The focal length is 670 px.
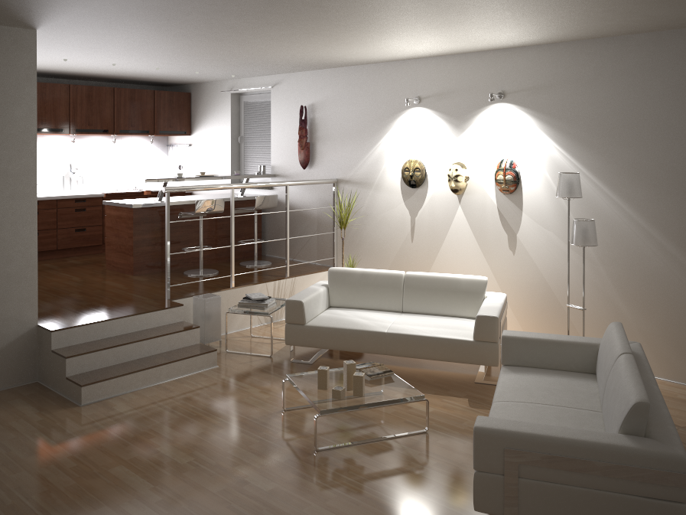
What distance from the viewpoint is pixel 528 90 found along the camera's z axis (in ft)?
19.9

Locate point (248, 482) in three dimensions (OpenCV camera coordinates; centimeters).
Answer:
(-53, 124, 396)

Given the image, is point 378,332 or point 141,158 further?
point 141,158

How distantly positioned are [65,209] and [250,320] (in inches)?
133

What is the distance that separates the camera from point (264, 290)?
283 inches

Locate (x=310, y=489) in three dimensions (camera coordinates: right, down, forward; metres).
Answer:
(-0.18, 1.25, 3.89)

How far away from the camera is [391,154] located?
7224 mm

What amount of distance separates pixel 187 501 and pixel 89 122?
6.18m

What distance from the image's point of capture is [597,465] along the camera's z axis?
3.11 meters

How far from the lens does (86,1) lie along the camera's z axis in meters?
4.04

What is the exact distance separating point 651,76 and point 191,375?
4.47 metres

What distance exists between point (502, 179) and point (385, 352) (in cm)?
201

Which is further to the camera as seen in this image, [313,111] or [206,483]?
[313,111]

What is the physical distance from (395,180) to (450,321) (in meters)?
1.98

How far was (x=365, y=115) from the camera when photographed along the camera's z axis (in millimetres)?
7409

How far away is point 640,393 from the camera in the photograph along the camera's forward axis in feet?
10.6

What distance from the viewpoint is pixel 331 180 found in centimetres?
775

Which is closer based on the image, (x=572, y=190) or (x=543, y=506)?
(x=543, y=506)

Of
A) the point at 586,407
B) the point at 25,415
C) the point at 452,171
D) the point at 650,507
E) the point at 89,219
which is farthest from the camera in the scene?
the point at 89,219

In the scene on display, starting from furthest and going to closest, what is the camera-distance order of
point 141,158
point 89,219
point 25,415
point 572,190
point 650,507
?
point 141,158 > point 89,219 > point 572,190 > point 25,415 > point 650,507

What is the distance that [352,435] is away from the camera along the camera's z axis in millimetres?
4584

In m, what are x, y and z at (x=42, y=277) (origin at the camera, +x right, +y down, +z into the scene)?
(-3.27, 0.21, 7.34)

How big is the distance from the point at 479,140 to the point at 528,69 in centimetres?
82
